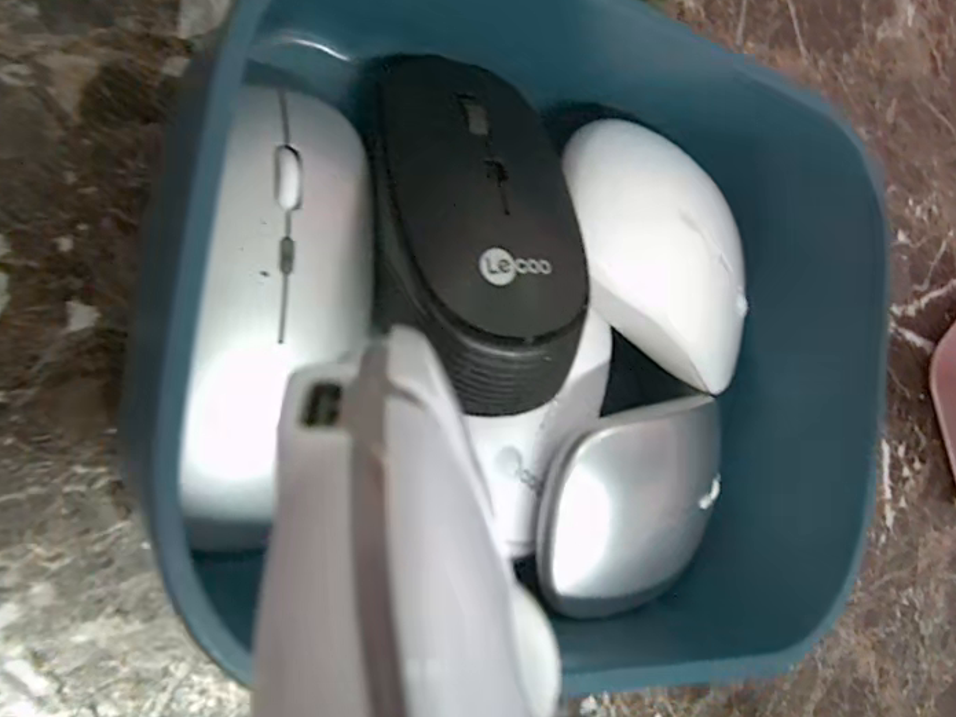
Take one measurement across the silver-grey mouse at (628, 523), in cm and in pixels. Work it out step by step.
Real span ≈ 5.4 cm
Edges: (626, 412), (630, 607)
Apparent span = √((630 - 626)² + (607 - 412)²) = 195 px
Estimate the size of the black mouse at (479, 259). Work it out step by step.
Real span ≈ 9.5 cm
Edges: (472, 67), (486, 416)
Apparent span = √((486 - 472)² + (416 - 67)²) = 349 px
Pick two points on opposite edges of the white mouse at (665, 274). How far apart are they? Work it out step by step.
Real span ≈ 8.1 cm
Edges: (635, 126), (688, 384)
Apparent span = √((688 - 635)² + (384 - 126)²) = 263 px
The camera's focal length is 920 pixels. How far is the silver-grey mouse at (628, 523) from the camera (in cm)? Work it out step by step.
Distance = focal length · real span / apparent span = 920 · 5.4 / 195 = 25.5 cm
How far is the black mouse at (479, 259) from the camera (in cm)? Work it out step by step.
Distance = focal length · real span / apparent span = 920 · 9.5 / 349 = 25.0 cm
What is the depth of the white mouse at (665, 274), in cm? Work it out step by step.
Distance = focal length · real span / apparent span = 920 · 8.1 / 263 = 28.3 cm
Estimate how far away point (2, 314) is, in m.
0.214
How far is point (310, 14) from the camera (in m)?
0.246
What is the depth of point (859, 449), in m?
0.302
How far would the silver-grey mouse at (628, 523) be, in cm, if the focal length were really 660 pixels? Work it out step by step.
Distance = focal length · real span / apparent span = 660 · 5.4 / 195 = 18.3 cm
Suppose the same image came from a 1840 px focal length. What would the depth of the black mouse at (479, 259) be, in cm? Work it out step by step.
Distance = focal length · real span / apparent span = 1840 · 9.5 / 349 = 50.1 cm
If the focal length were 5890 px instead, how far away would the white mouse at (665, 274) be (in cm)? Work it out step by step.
Distance = focal length · real span / apparent span = 5890 · 8.1 / 263 = 181.4 cm
